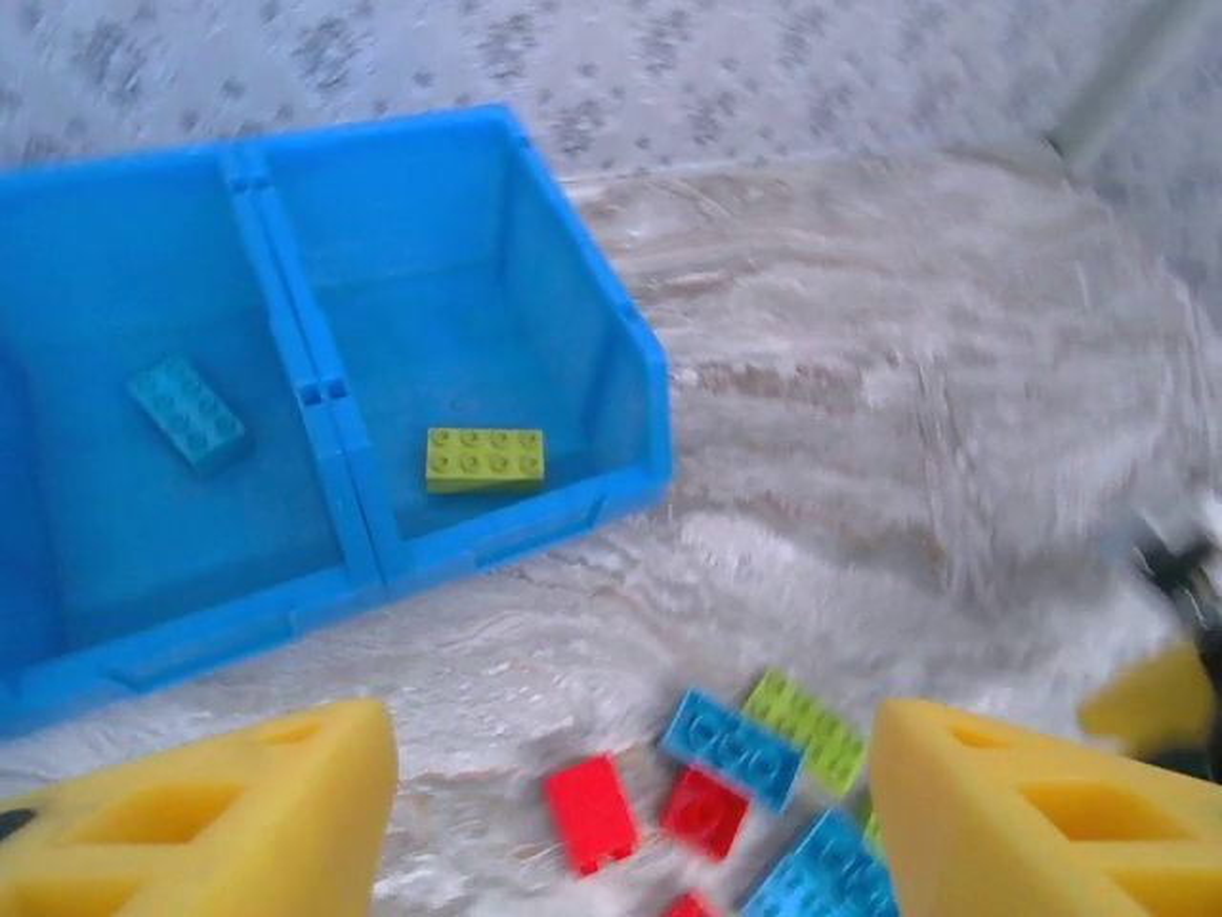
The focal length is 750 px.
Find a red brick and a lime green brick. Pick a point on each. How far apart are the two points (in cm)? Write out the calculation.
Red brick: pixel (590, 810), depth ≈ 32.2 cm
Lime green brick: pixel (484, 459), depth ≈ 41.5 cm
Offset in the image plane ≈ 16.4 cm
Depth offset = 41.5 - 32.2 = 9.3 cm
Straight-line distance = √(offset in the image plane² + depth offset²) = √(16.4² + 9.3²) = 18.9 cm
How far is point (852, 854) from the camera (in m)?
0.339
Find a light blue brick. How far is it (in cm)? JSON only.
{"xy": [732, 746], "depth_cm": 36.0}
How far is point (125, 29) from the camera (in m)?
0.408
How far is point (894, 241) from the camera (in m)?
0.617
